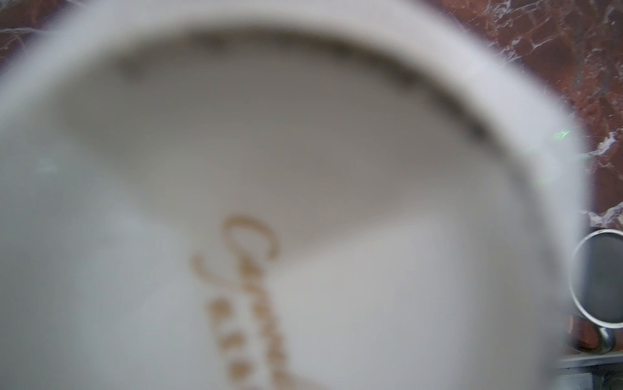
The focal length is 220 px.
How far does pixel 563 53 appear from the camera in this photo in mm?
312

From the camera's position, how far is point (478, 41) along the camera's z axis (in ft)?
1.01

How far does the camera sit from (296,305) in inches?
5.88

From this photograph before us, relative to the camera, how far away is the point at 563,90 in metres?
0.31

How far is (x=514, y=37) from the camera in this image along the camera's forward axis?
311mm

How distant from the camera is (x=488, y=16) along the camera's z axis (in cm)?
31.1

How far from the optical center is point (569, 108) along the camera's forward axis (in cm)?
30.8

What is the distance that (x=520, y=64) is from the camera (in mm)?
309
